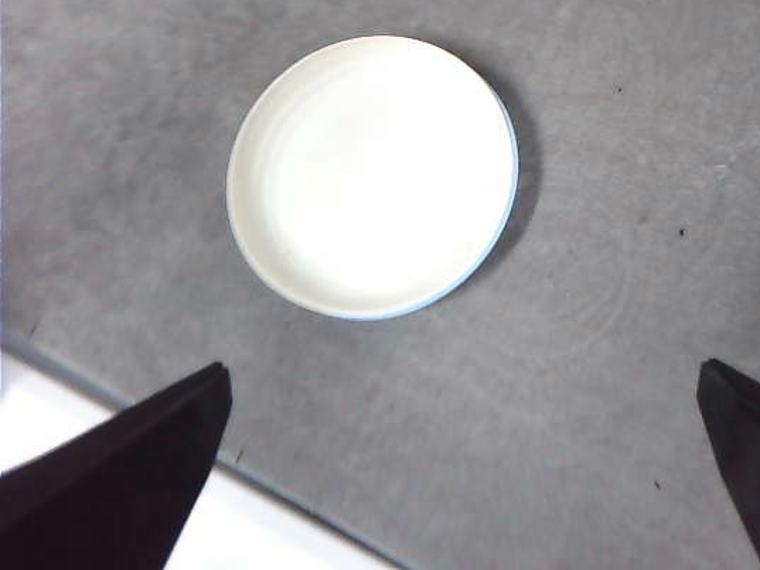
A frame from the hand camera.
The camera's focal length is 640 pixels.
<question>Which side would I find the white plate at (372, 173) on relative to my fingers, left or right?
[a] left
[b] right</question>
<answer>a</answer>
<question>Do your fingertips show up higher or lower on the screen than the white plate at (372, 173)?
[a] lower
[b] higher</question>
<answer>a</answer>
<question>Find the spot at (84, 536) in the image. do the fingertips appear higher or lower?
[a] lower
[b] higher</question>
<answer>b</answer>
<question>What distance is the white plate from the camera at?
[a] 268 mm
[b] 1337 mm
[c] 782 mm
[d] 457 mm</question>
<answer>d</answer>
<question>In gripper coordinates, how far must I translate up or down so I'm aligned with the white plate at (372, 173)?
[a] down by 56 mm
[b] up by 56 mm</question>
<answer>a</answer>
